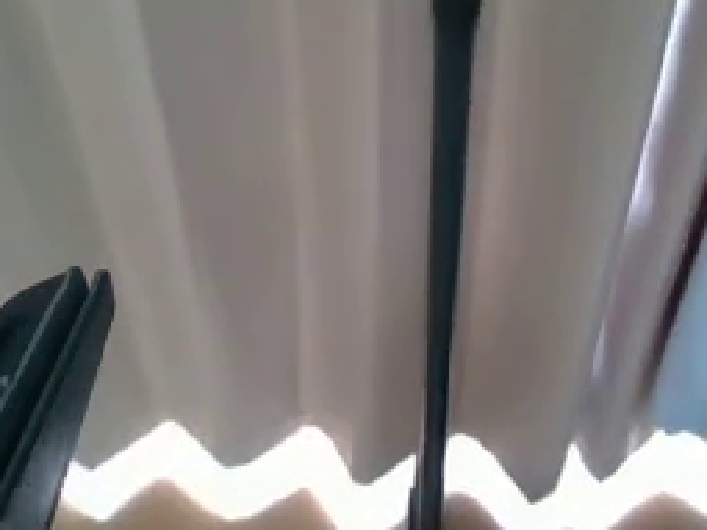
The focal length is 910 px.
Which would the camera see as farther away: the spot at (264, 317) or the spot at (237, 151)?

The spot at (264, 317) is further away.

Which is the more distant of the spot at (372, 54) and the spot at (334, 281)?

The spot at (334, 281), by depth.

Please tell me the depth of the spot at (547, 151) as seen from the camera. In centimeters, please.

About 77 cm from the camera.

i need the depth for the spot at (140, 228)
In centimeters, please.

I'd estimate 86 cm.

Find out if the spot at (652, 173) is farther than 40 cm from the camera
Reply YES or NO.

YES

